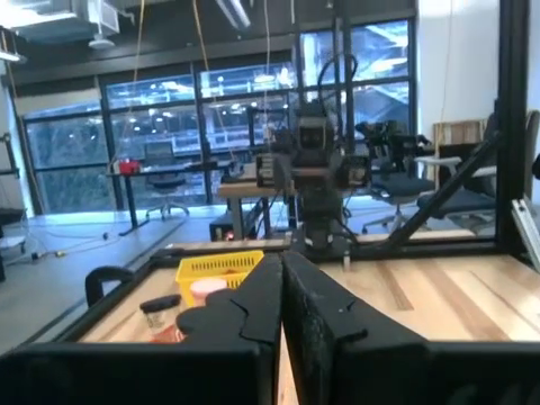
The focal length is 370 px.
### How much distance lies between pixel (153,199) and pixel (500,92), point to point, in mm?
4605 millimeters or so.

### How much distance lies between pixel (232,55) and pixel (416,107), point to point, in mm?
2202 millimeters or so.

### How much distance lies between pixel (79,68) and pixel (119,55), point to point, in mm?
593 millimeters or so.

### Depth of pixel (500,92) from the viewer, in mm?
It's 680 millimeters away.

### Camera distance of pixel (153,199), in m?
Close to 4.830 meters.

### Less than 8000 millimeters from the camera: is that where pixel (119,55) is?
yes

